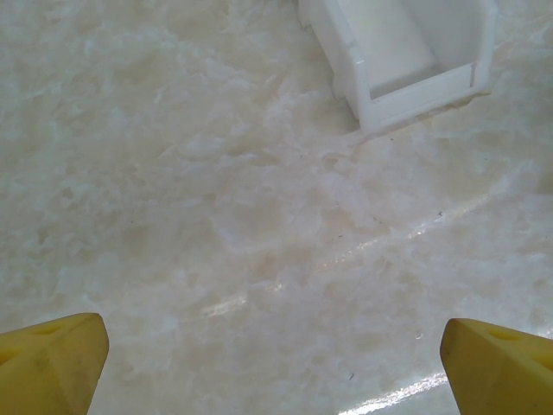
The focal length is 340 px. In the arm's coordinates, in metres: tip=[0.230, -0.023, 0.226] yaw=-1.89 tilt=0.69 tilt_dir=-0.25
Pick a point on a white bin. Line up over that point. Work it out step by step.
White bin: at (415, 90)
Spot straight below the gripper: (286, 303)
Offset right in the image: about 0.112 m
Offset up in the image: about 0.178 m
Image right, in the arm's axes = (cos(yaw), sin(yaw)) = (cos(-1.89), sin(-1.89)) = (-0.314, -0.949)
Image up, in the arm's axes = (-sin(yaw), cos(yaw)) = (0.949, -0.314)
Move = offset right * image right + offset up * image up = 0.112 * (-0.314, -0.949) + 0.178 * (0.949, -0.314) = (0.134, -0.162) m
Goal = tip + move = (0.230, -0.023) + (0.134, -0.162) = (0.364, -0.185) m
Distance to move = sqrt(0.134^2 + (-0.162)^2) = 0.210 m
Lined up before the move (within 0.02 m)? 0.210 >= 0.02, so no
